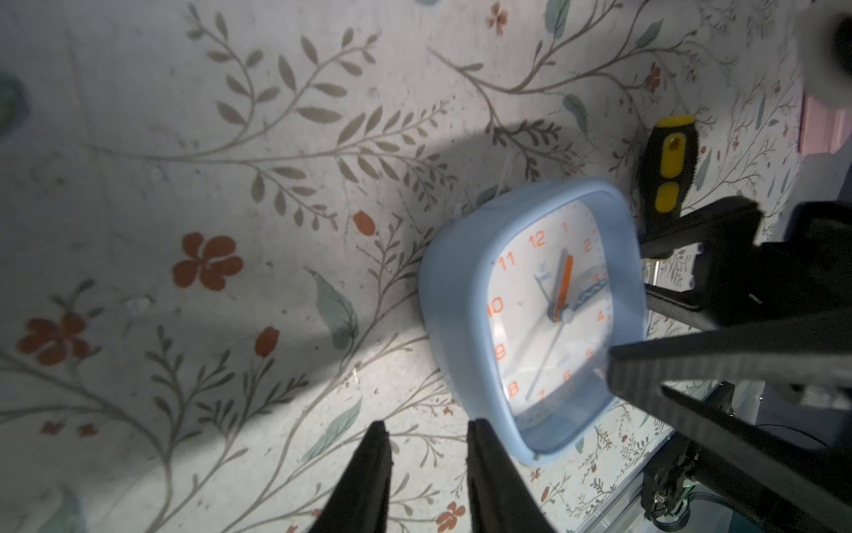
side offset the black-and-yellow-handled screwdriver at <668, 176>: right 14 cm
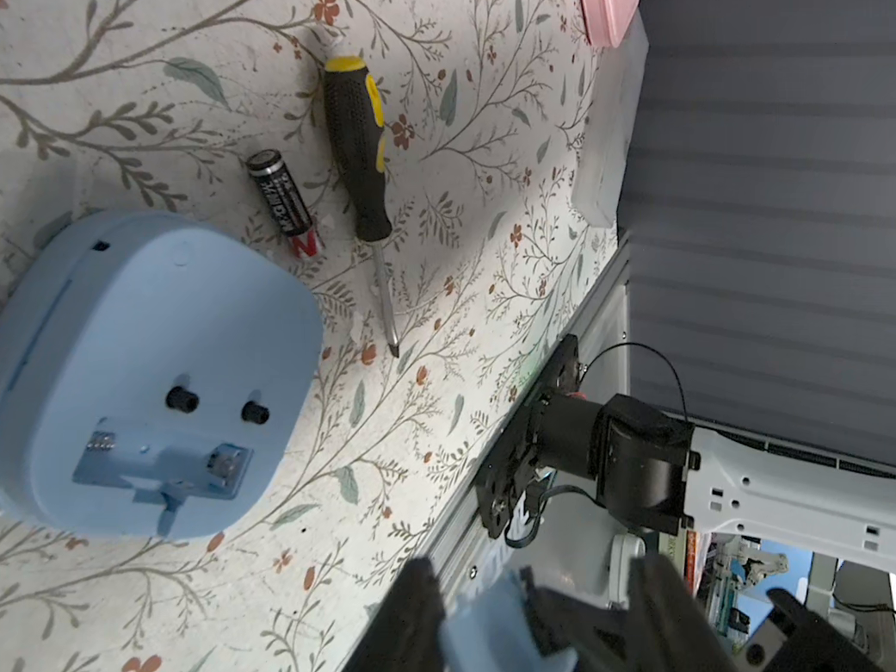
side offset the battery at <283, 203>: left 10 cm
